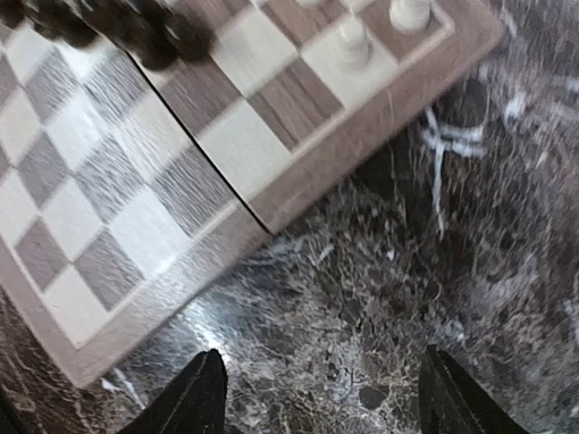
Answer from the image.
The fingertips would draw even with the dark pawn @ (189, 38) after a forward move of 89 millimetres.
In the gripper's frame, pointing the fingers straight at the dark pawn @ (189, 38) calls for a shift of 53 millimetres to the left and 75 millimetres up.
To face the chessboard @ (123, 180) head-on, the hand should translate 89 millimetres to the left and 17 millimetres up.
